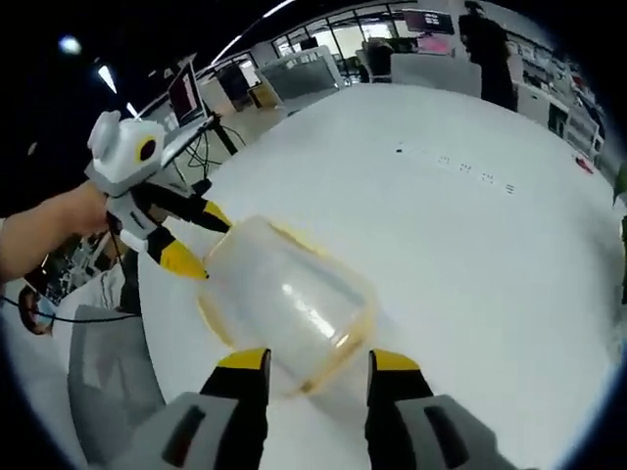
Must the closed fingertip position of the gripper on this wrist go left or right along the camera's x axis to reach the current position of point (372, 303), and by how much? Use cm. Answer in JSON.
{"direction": "right", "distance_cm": 4.9}

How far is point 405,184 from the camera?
278 millimetres

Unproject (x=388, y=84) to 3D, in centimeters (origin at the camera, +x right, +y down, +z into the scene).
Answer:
(32.4, -72.5, 64.4)

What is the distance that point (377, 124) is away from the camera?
41.4 centimetres

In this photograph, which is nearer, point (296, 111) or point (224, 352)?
point (224, 352)

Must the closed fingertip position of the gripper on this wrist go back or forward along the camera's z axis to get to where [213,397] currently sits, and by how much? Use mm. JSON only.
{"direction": "back", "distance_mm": 75}

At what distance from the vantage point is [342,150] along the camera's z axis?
1.265ft

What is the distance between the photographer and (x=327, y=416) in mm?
149

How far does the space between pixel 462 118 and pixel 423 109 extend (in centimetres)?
12.0

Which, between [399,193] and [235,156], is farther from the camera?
[235,156]

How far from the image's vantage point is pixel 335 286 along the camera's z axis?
8.94 inches

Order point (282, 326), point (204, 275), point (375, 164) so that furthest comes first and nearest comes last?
point (375, 164) → point (282, 326) → point (204, 275)

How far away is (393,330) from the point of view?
0.590ft

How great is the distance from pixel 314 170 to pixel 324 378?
0.34 meters

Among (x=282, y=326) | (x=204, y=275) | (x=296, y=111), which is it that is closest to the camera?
(x=204, y=275)

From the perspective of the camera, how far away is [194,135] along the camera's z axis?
1.633 feet

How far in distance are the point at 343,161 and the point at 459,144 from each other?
0.815ft

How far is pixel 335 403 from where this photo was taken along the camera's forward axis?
0.509ft

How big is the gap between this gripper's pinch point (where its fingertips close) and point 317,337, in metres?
0.08

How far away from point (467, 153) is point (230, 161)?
24.87 inches

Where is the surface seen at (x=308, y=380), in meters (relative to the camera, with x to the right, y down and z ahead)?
(-0.006, 0.131, 0.176)

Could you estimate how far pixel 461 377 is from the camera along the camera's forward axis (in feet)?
0.42

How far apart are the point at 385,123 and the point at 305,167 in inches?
9.35

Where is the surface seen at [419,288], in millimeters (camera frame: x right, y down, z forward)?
(110, 40, 193)

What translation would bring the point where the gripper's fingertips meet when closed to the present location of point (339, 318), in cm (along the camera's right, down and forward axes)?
(1.5, 1.6, 7.7)

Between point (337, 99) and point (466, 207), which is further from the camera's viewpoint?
point (337, 99)

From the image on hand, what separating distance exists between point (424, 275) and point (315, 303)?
0.405ft
